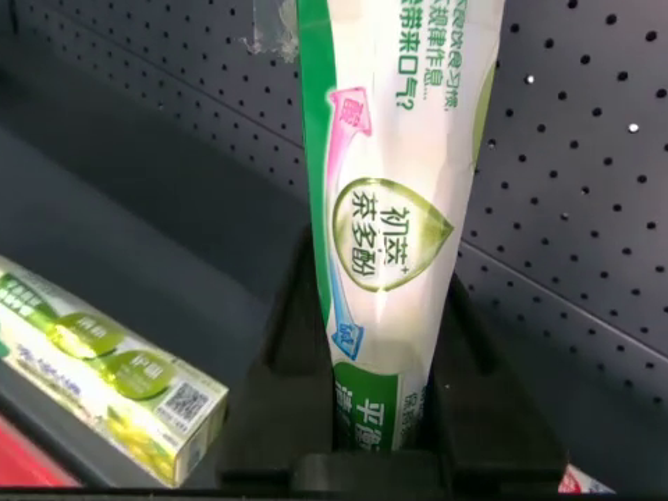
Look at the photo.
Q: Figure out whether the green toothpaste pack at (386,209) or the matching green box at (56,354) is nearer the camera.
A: The green toothpaste pack
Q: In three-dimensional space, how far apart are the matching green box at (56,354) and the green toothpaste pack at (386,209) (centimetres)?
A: 21.8 cm
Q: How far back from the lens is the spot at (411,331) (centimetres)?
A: 6.7 cm
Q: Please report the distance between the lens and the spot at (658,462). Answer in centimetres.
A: 34.7 cm
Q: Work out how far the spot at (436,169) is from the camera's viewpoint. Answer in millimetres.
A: 57 mm
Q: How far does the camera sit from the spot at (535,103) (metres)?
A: 0.316 m
